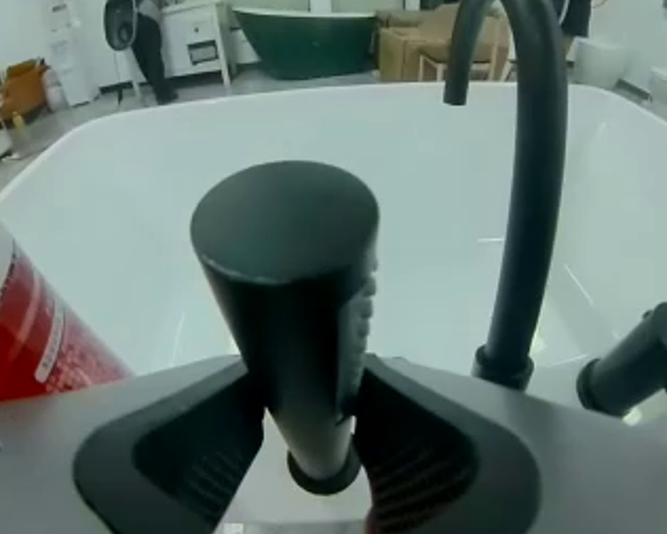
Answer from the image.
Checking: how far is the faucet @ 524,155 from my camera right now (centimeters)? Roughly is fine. 13 cm
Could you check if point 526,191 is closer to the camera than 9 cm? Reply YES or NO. NO
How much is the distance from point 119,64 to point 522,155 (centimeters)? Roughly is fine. 421 cm
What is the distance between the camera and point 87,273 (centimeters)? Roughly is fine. 61 cm
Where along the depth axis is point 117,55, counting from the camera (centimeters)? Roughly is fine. 263 cm
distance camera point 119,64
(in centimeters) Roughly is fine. 270 cm
